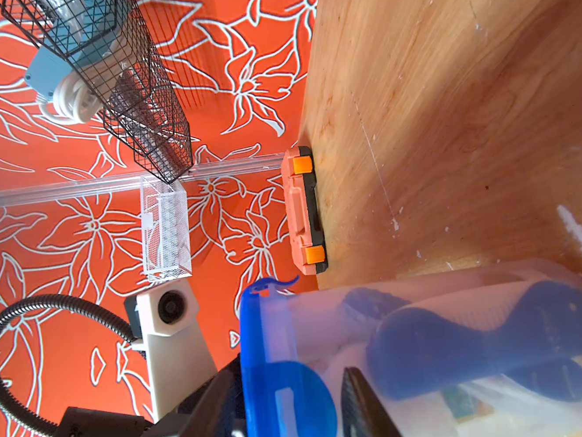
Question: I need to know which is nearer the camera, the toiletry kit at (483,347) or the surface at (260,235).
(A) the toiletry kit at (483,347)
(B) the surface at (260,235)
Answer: A

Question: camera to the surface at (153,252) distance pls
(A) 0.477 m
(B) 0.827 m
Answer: B

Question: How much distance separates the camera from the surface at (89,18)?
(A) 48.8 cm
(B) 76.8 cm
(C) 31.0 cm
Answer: C

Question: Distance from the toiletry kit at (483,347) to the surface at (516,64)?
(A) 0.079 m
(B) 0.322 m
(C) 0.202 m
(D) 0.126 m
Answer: D

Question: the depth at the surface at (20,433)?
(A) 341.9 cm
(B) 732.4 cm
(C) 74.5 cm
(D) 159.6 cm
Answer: C

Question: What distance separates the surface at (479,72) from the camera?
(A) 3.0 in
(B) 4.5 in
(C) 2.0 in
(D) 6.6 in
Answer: D

